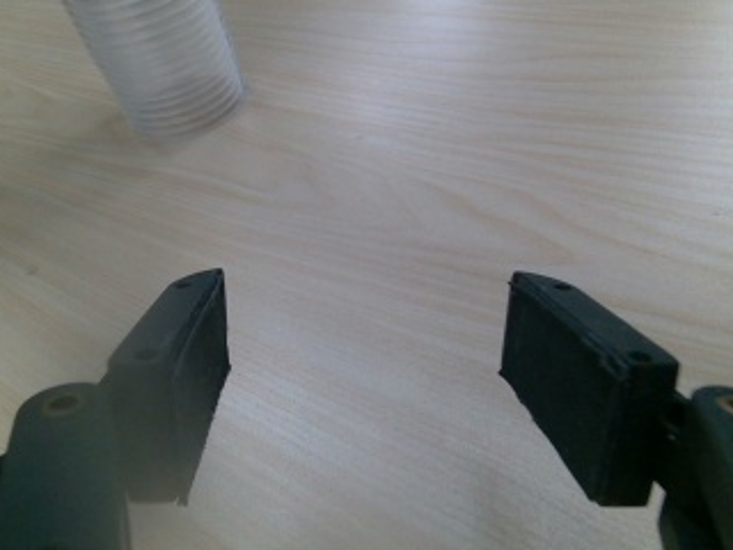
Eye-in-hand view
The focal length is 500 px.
- what depth is the spot at pixel (468,376) at
Tell me briefly.
- 6.2 inches.
- How much distance separates the camera from the spot at pixel (305,459)? Tell me briefly.
- Maybe 5.7 inches.
- Distance between the spot at pixel (305,459) and the spot at pixel (656,244) please
Tell me briefly.
- I'd say 5.4 inches.
- Estimate the distance from the camera to the spot at pixel (436,51). Tell me briefly.
- Roughly 11.0 inches from the viewpoint.
